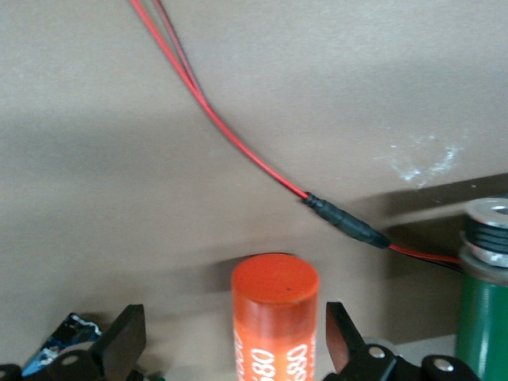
Input: Tell me how far the end effector's fingertips are from the orange cylinder located at (x=275, y=285). In cm, please. Return JSON.
Output: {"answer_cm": 2.7}
